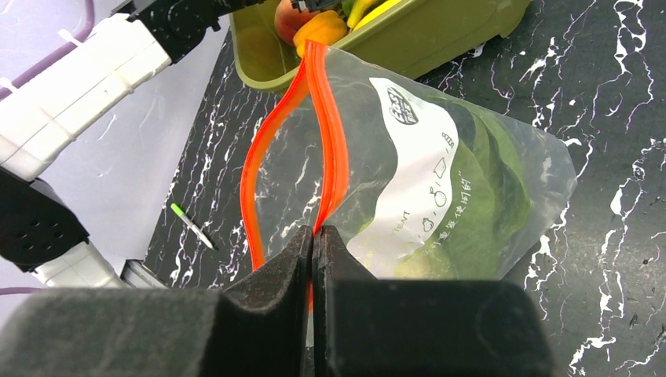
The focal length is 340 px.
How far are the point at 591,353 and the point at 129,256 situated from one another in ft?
2.74

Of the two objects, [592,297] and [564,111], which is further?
[564,111]

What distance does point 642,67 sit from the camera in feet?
1.18

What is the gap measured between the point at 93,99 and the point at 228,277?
37.0 centimetres

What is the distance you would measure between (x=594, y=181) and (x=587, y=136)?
5.2 cm

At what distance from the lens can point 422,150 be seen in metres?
0.18

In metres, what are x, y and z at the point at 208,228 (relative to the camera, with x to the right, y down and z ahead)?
(-0.241, 0.070, 0.657)

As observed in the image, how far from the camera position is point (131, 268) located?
0.76 meters

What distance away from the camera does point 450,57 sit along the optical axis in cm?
44.5

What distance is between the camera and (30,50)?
1.797 feet

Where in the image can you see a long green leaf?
[495,195]

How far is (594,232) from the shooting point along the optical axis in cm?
34.9

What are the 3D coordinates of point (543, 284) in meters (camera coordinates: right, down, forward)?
(0.226, 0.099, 0.362)

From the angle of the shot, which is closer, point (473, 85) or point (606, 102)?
point (606, 102)

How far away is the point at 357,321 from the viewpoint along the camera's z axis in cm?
3.3

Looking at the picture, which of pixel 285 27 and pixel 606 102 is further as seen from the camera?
pixel 285 27

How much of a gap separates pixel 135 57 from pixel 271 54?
0.774 ft

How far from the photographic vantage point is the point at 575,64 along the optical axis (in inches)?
15.54
